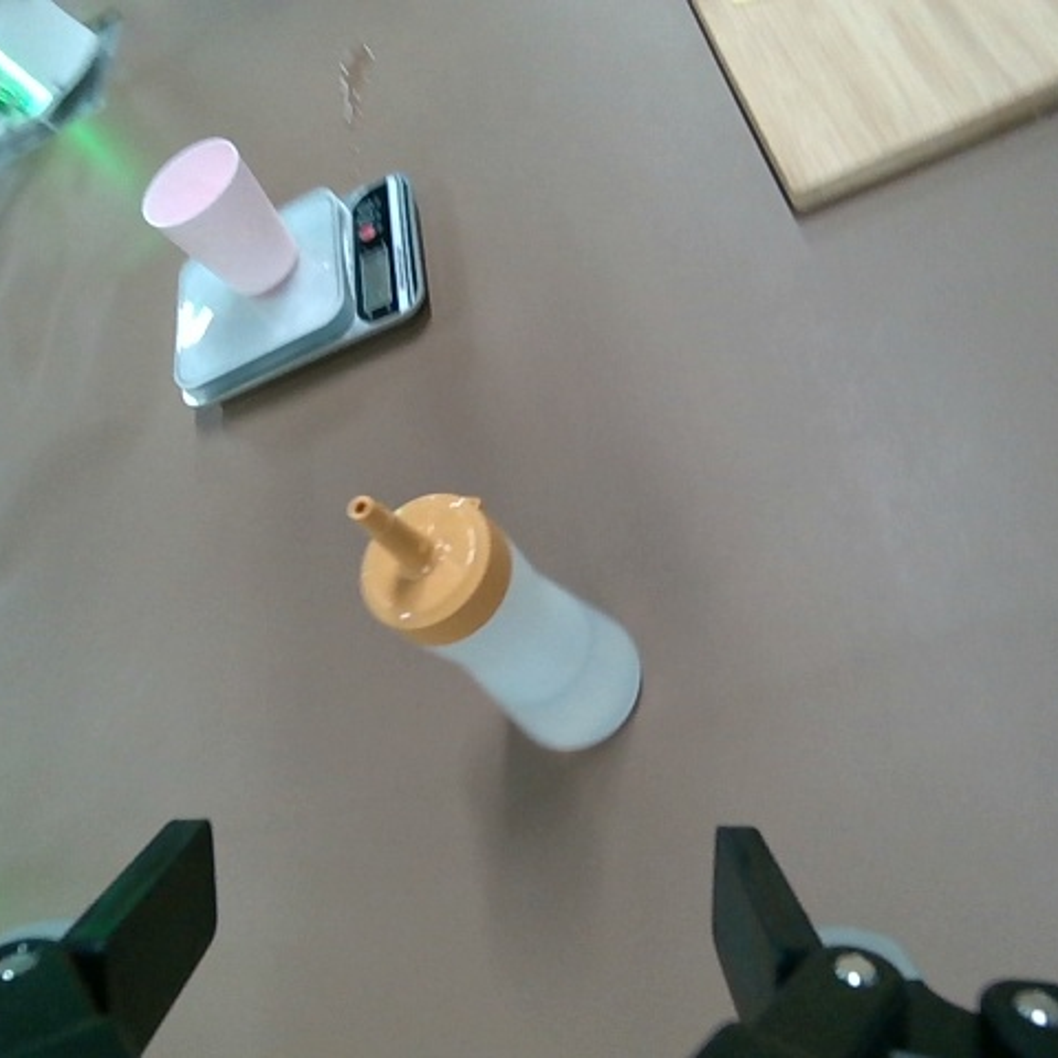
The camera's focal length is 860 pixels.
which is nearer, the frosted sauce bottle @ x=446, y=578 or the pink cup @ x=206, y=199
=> The frosted sauce bottle
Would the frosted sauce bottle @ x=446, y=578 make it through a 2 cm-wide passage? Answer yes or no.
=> No
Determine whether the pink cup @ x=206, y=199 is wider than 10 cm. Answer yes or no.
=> No
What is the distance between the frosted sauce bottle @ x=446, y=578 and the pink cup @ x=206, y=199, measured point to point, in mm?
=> 386 mm
